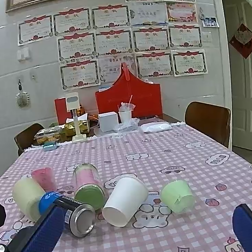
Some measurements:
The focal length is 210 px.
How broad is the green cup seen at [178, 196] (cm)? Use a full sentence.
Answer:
The breadth of the green cup seen at [178, 196] is about 5.9cm.
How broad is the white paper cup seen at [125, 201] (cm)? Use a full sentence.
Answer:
The breadth of the white paper cup seen at [125, 201] is about 6.1cm.
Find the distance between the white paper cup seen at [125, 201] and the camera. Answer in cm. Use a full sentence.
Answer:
The white paper cup seen at [125, 201] has a depth from the camera of 38.8cm.
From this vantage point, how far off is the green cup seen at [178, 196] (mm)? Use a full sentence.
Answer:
The green cup seen at [178, 196] has a depth from the camera of 387mm.
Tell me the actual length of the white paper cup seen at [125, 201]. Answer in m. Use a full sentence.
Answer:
Along its longest axis, the white paper cup seen at [125, 201] measures 0.107m.
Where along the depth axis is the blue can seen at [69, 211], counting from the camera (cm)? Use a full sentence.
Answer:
Along the camera's viewing axis, the blue can seen at [69, 211] is 34.8cm out.
